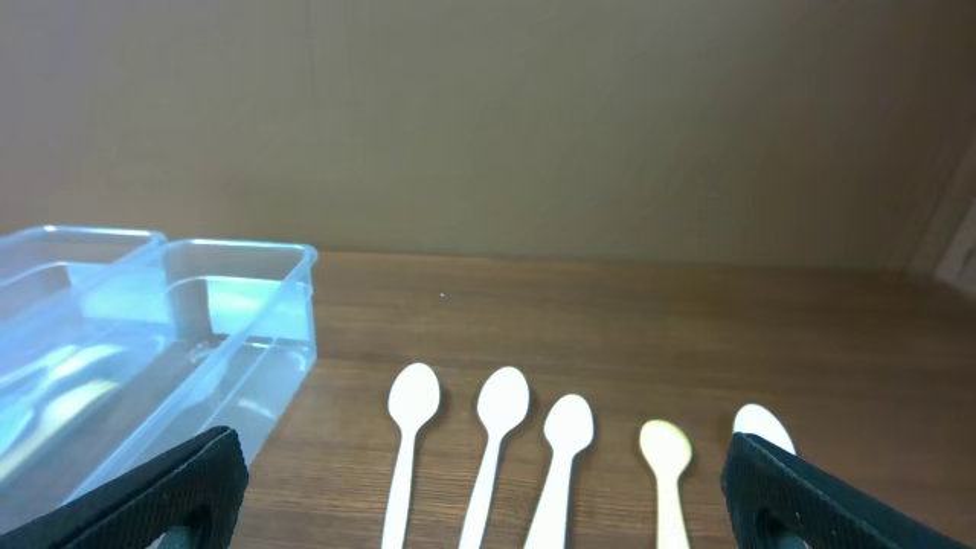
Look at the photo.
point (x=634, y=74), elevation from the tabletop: 22.3 cm.
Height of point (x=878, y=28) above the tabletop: 27.5 cm.
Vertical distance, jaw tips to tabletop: 18.7 cm.
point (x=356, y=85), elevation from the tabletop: 20.3 cm.
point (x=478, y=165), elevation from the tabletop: 11.6 cm.
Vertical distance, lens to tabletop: 25.9 cm.
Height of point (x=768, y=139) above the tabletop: 15.9 cm.
